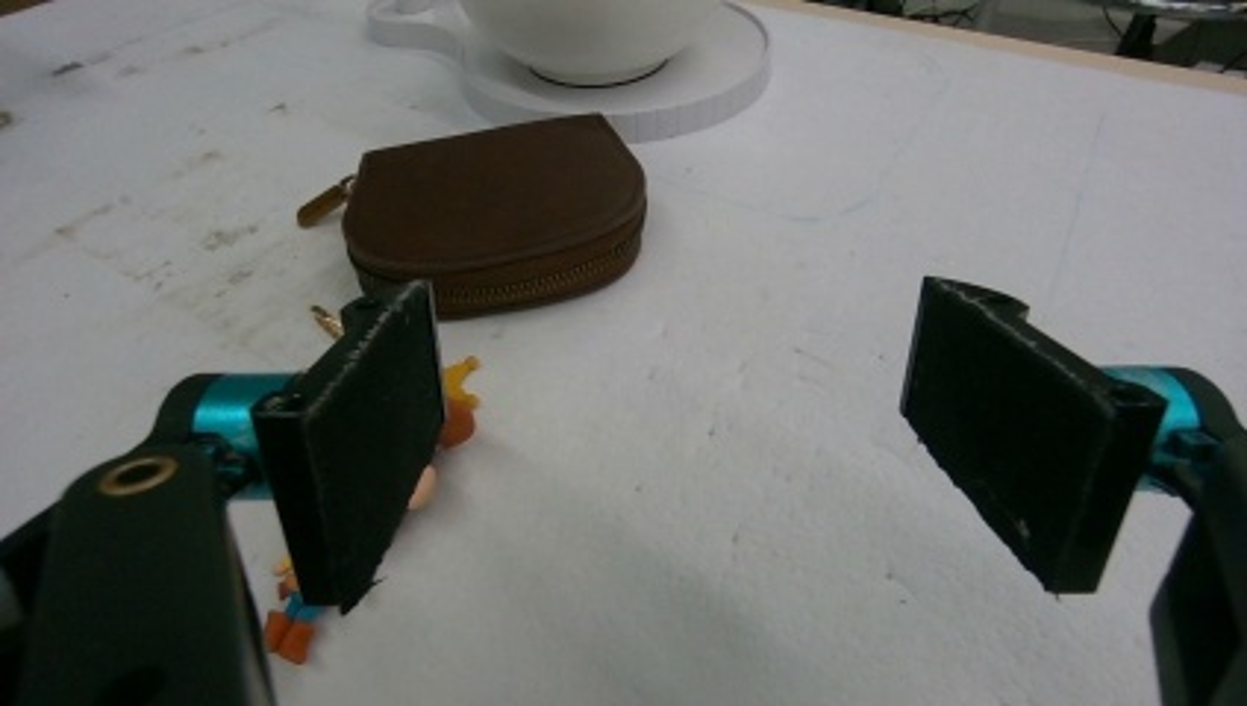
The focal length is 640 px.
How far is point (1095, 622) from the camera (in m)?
0.144
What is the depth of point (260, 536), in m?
0.167
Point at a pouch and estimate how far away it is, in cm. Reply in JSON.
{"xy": [489, 207], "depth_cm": 21.7}
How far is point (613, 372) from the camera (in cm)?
20.1
